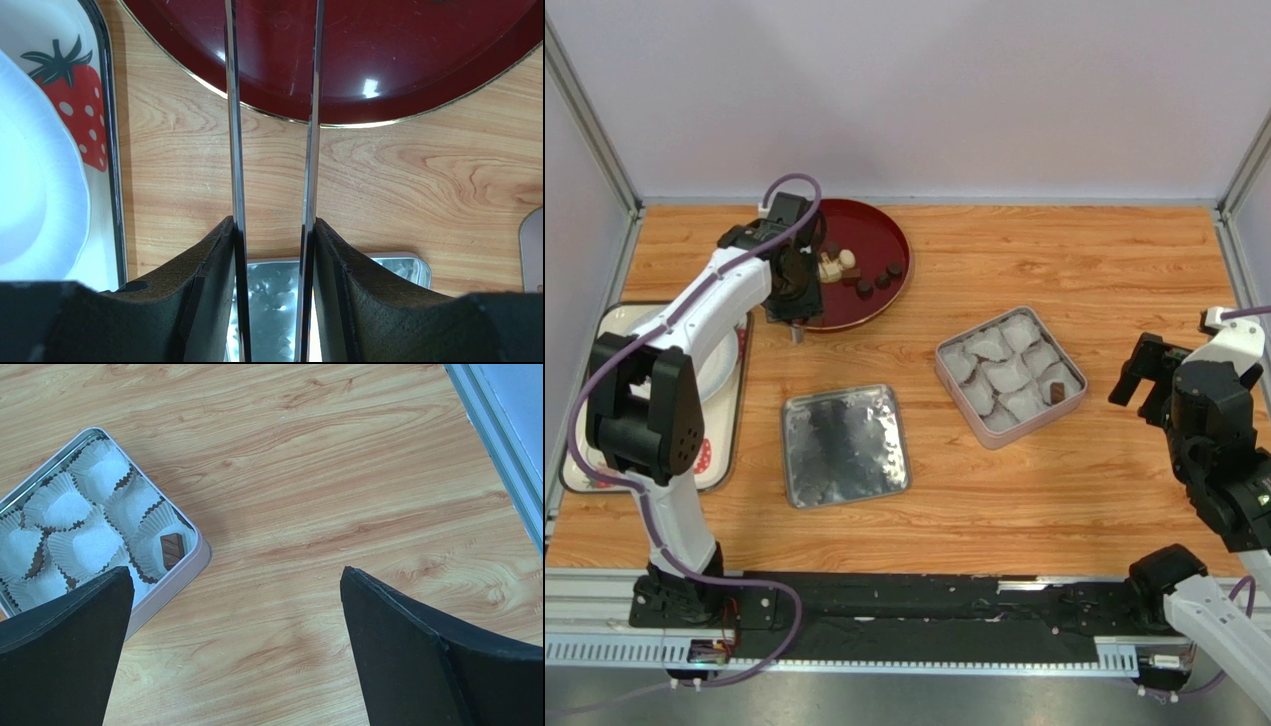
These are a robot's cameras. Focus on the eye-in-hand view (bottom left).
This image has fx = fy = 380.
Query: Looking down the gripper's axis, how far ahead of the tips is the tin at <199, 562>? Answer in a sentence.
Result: The remaining forward travel before the fingers are even with the tin at <199, 562> is 12.9 centimetres.
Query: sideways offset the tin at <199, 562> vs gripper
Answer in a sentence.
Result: The horizontal offset in the image from the tool tip to the tin at <199, 562> is 3.5 centimetres left.
